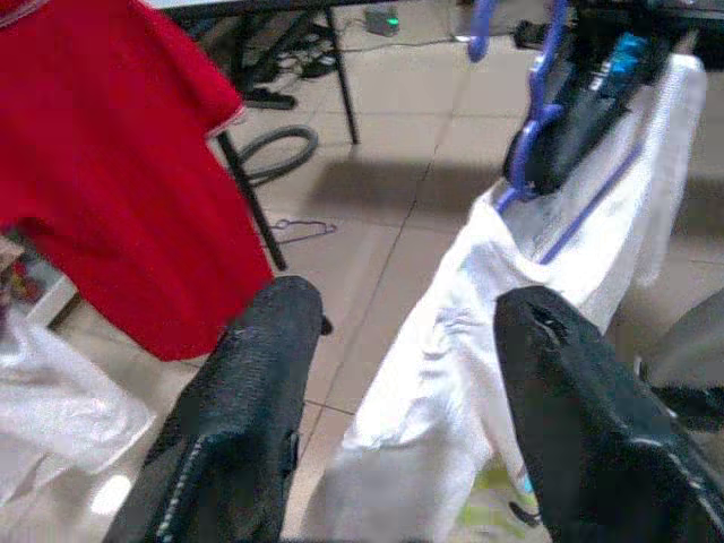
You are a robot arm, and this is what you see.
The photo places the spot at pixel (111, 413) at a depth of 676 millimeters.
The spot at pixel (82, 44) is at a depth of 605 millimeters.
By my estimate, the spot at pixel (180, 60) is 669 millimeters from the camera.
Measured from the camera, the spot at pixel (155, 301) sits behind the spot at pixel (24, 210) by 201 millimeters.
From the viewpoint of this photo, the spot at pixel (256, 422) is 60 millimeters away.
The distance from the camera to the spot at pixel (231, 224) is 861 millimeters.
